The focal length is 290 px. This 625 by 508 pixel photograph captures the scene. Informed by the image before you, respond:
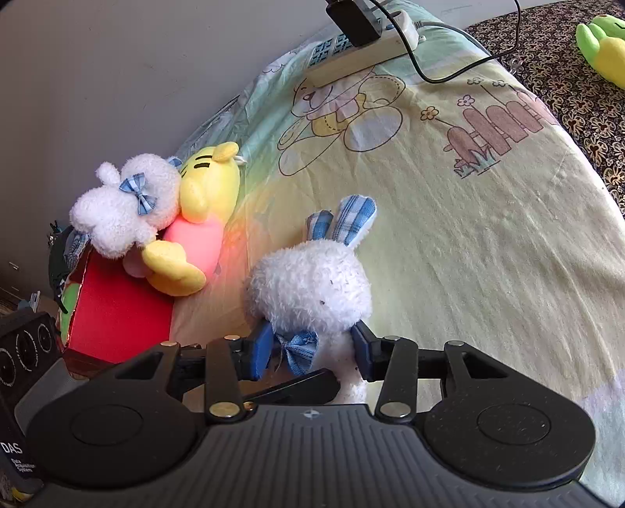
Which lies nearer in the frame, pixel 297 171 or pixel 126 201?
pixel 126 201

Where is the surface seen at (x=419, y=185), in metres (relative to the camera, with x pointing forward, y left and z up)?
(0.202, -0.079, 0.050)

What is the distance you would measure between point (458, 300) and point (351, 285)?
7.1 cm

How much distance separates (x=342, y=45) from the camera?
324 millimetres

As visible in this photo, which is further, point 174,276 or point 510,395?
point 174,276

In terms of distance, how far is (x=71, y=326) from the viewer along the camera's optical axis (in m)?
0.226

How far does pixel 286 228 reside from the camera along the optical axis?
0.276 meters

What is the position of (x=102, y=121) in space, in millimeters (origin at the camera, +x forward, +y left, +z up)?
(571, 563, 354)

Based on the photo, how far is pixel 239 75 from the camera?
544 mm

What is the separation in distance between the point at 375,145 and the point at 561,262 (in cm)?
18.5

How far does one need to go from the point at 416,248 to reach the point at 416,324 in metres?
0.050

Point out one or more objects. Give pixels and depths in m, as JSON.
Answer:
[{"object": "rabbit plush", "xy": [308, 289], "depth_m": 0.128}, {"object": "sheet", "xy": [488, 242], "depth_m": 0.153}, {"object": "box", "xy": [116, 313], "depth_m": 0.281}]

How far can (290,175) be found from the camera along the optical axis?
311 mm

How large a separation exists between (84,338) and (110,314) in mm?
46

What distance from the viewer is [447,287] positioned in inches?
6.28

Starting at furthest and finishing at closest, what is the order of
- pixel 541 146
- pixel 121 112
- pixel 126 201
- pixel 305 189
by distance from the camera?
pixel 121 112, pixel 305 189, pixel 126 201, pixel 541 146

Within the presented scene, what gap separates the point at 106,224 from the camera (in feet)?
0.666

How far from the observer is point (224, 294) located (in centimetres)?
29.2
